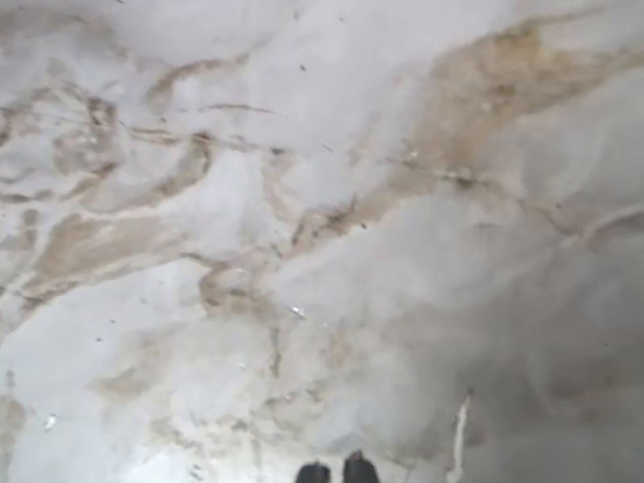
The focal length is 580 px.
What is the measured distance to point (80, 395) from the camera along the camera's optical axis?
0.165m

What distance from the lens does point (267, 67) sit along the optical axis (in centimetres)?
14.7

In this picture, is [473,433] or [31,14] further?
[31,14]

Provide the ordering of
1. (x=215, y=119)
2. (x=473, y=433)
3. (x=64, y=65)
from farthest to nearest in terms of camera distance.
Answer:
(x=64, y=65), (x=215, y=119), (x=473, y=433)

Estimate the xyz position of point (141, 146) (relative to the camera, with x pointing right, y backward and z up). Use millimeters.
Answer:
(-50, -161, 25)

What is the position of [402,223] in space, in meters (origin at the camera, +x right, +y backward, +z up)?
(0.019, -0.133, 0.004)

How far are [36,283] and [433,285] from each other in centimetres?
11.5

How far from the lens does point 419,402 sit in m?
0.131

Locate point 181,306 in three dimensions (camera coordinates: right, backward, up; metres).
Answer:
(-0.036, -0.154, -0.015)

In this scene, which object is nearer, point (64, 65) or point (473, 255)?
point (473, 255)

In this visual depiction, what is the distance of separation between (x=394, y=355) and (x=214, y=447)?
1.99 inches

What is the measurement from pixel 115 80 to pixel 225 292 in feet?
0.222

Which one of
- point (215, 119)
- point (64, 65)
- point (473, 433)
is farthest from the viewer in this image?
point (64, 65)

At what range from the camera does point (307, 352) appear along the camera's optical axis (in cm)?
14.1

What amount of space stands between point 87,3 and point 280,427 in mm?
127

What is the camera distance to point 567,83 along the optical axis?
0.121 meters

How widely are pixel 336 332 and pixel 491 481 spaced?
0.043 m

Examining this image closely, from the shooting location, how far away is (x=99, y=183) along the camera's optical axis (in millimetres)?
166

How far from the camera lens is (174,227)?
6.14 inches

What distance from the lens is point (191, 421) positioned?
15.2cm

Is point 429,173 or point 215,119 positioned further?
point 215,119

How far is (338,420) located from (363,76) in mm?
75

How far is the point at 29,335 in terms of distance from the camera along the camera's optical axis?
0.172m
